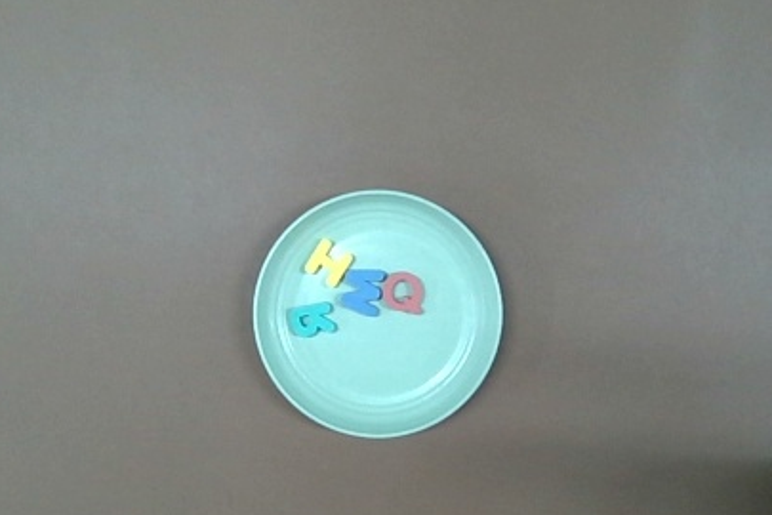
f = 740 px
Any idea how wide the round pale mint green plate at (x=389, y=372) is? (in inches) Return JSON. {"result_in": 7.9}
